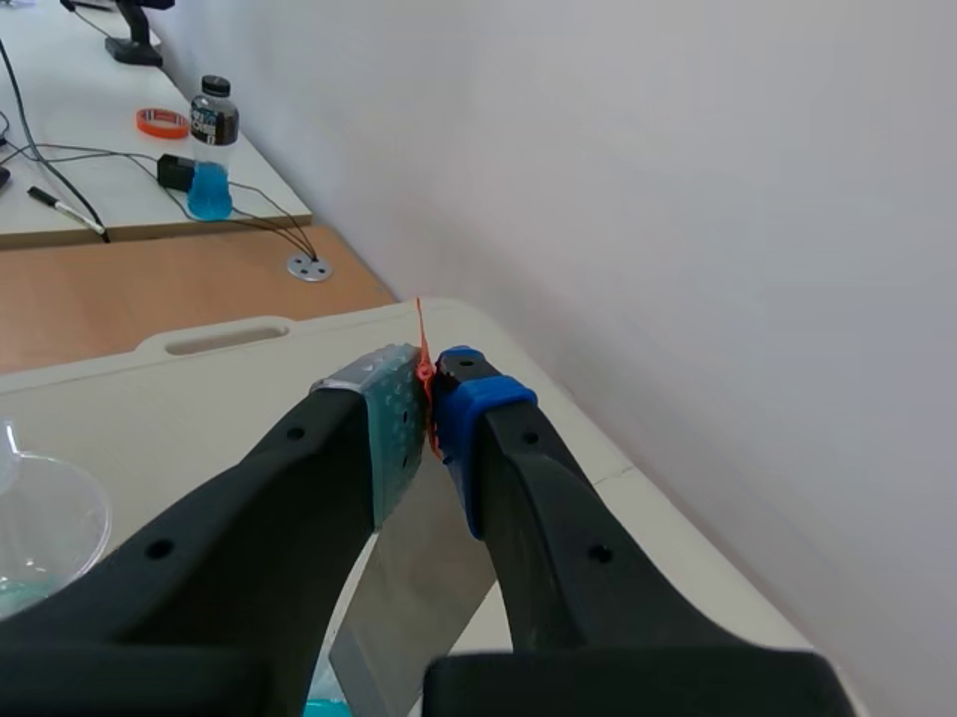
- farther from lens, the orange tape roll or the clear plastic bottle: the orange tape roll
